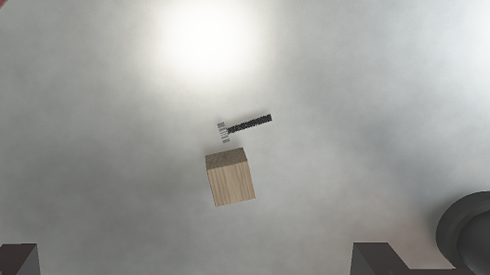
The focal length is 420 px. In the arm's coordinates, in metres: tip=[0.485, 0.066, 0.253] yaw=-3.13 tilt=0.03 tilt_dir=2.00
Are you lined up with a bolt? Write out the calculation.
Bolt: at (241, 126)
Where the gripper would land: (191, 87)
Error right in the picture ≈ 0.048 m
Error up in the picture ≈ -0.036 m
Picture right, in the arm's axes = (cos(yaw), sin(yaw)) = (cos(-3.13), sin(-3.13)) = (-1.000, -0.012)
Picture up, in the arm's axes = (-sin(yaw), cos(yaw)) = (0.012, -1.000)
Move = error right × picture right + error up × picture up = 0.048 × (-1.000, -0.012) + (-0.036) × (0.012, -1.000) = (-0.048, 0.035) m
Goal = tip + move = (0.485, 0.066) + (-0.048, 0.035) = (0.437, 0.101) m
Length of the move = √((-0.048)² + 0.035²) = 0.059 m
Lined up (within 0.02 m)? 0.059 ≥ 0.02, so no
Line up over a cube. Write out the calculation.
Cube: at (230, 176)
Where the gripper would land: (191, 87)
Error right in the picture ≈ 0.035 m
Error up in the picture ≈ -0.075 m
Picture right, in the arm's axes = (cos(yaw), sin(yaw)) = (cos(-3.13), sin(-3.13)) = (-1.000, -0.012)
Picture up, in the arm's axes = (-sin(yaw), cos(yaw)) = (0.012, -1.000)
Move = error right × picture right + error up × picture up = 0.035 × (-1.000, -0.012) + (-0.075) × (0.012, -1.000) = (-0.036, 0.075) m
Goal = tip + move = (0.485, 0.066) + (-0.036, 0.075) = (0.449, 0.141) m
Length of the move = √((-0.036)² + 0.075²) = 0.083 m
Already lined up (within 0.02 m)? 0.083 ≥ 0.02, so no
